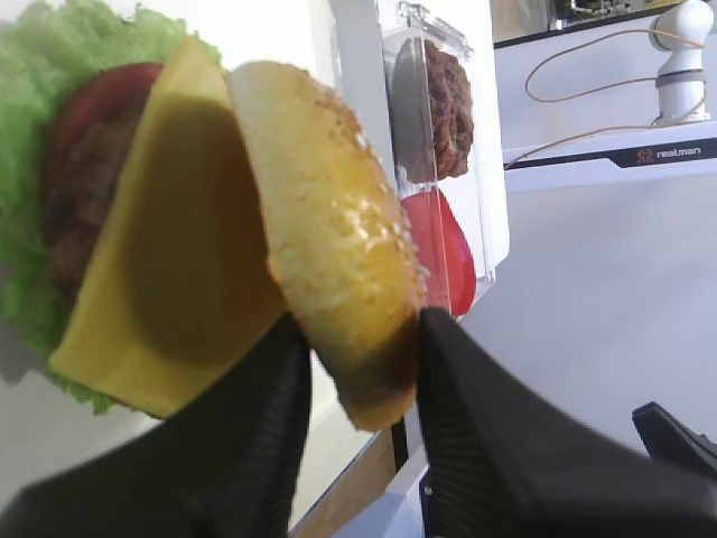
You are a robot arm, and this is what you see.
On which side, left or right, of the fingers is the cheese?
Left
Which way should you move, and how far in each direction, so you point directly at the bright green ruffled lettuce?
Left 7.3 centimetres, up 6.5 centimetres
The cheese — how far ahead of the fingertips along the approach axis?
1.0 centimetres
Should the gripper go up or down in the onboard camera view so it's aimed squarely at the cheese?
Up
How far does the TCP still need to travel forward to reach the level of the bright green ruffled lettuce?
3.7 centimetres
